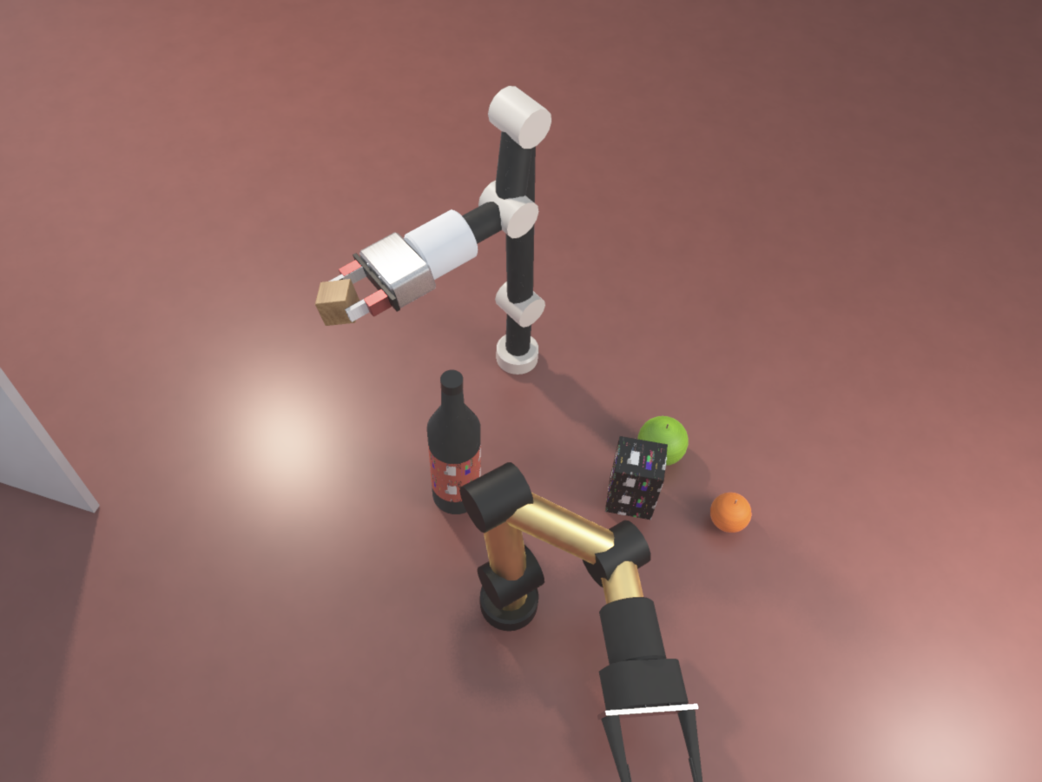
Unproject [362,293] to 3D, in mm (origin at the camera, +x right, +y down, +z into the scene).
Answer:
(-294, -181, 1629)

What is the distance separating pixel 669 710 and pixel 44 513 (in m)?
0.97

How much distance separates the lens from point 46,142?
6.052ft

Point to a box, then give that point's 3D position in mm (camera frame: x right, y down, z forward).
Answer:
(636, 477), at (169, 126, 1280)

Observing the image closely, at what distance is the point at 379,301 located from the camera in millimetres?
1095

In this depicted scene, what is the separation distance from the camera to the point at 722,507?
1331 millimetres

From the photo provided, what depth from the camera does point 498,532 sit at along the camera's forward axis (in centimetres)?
110.4

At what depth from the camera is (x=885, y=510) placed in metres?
1.40

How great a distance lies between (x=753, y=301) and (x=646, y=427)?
1.362 ft

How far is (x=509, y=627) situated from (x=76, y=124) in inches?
57.09

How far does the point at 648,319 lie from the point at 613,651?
71.5cm

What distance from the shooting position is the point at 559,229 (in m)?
1.75

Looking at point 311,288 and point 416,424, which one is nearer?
point 416,424

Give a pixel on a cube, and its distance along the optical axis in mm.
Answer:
[336,301], 1091 mm

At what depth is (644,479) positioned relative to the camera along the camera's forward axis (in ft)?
4.20

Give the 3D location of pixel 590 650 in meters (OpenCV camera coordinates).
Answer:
(0.099, 0.368, 1.247)

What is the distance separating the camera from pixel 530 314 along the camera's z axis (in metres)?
1.42

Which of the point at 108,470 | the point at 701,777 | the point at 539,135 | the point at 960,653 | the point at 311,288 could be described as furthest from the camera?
the point at 311,288

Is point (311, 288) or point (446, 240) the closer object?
point (446, 240)
